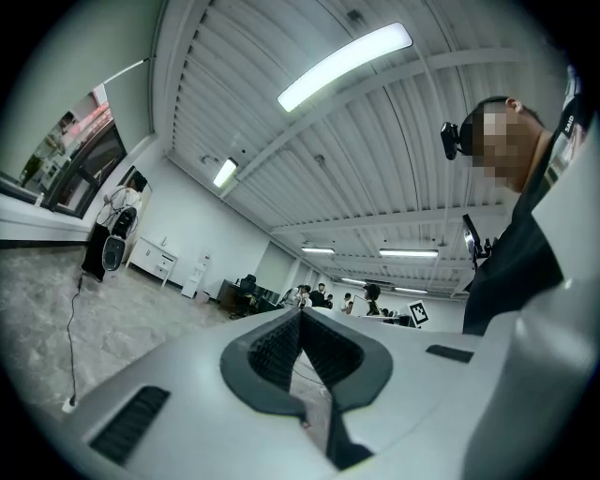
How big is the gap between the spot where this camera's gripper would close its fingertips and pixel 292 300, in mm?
3707

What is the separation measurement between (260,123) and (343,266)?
5221 millimetres

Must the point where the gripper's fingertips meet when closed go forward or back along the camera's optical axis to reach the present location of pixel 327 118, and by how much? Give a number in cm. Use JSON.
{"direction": "forward", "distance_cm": 126.9}

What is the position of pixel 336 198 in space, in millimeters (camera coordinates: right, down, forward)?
(679, -808, 2620)

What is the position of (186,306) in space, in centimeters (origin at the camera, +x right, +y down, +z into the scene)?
(-244.9, 140.9, 241.0)

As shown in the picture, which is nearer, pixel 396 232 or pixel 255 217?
pixel 396 232

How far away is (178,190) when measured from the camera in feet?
10.371

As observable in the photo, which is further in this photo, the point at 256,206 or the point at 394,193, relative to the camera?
the point at 256,206

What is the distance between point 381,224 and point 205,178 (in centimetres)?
462.4

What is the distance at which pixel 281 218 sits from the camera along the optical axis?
13.663ft

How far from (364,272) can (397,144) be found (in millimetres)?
4859

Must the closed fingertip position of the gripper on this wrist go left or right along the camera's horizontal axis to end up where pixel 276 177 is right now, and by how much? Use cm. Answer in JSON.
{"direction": "left", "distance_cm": 49.1}

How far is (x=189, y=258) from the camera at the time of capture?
3.376m

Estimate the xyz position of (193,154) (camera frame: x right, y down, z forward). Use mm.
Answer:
(-2649, -2143, 2723)

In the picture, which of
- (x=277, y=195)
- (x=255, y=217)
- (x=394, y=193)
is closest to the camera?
(x=394, y=193)

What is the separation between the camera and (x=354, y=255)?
4.547 m

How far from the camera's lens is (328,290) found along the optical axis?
19.373ft

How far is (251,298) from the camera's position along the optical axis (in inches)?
137.46

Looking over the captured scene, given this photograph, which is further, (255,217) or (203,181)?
(255,217)

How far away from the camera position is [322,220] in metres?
3.479

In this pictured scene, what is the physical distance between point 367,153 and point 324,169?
69.9cm

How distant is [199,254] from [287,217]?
9.064 ft

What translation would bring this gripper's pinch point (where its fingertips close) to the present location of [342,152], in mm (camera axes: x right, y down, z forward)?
(567, -1261, 1616)

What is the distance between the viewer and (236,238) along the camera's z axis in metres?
4.389

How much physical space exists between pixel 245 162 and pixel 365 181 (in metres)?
2.259

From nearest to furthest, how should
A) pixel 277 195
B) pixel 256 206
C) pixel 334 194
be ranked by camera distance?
pixel 334 194, pixel 277 195, pixel 256 206

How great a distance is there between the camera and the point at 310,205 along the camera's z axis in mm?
3090
